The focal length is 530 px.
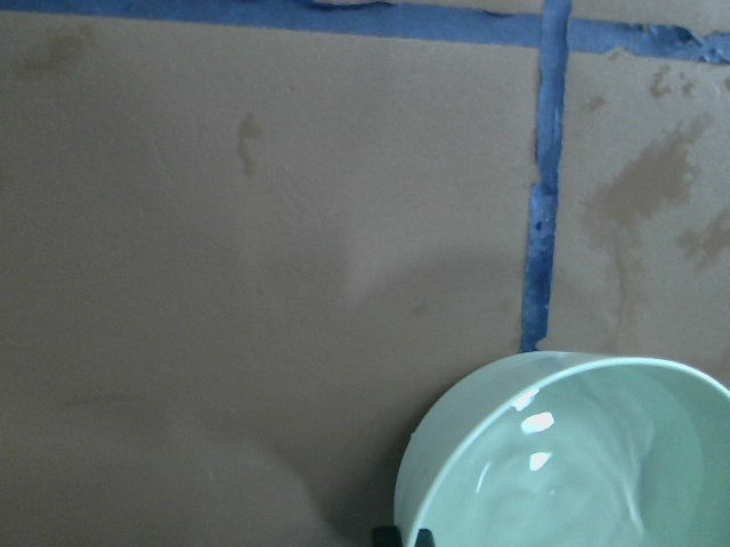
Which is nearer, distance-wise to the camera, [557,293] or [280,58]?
[280,58]

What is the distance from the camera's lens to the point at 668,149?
0.179 meters

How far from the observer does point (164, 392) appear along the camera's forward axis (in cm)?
16.0

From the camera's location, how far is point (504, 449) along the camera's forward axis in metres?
0.182

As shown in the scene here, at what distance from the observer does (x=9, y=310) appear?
14.7cm

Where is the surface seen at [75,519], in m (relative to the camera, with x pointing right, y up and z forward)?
(-0.089, -0.075, 0.162)

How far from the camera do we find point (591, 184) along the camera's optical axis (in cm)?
17.6

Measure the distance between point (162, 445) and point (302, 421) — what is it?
4.3 cm

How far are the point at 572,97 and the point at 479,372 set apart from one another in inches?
3.69

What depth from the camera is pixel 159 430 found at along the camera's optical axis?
0.162 metres

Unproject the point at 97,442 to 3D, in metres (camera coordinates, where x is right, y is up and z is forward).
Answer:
(-0.080, -0.050, 0.159)

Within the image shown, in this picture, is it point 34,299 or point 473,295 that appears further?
point 473,295

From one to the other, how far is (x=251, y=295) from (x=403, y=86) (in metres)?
0.077

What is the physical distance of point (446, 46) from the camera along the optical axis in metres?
0.157

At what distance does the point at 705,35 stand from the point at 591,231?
74 millimetres

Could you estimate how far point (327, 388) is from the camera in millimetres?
171

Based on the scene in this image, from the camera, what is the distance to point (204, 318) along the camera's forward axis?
15.8cm

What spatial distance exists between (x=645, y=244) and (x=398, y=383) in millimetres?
98

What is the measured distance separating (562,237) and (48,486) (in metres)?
0.179

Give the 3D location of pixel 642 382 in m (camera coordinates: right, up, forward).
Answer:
(0.093, -0.036, 0.179)
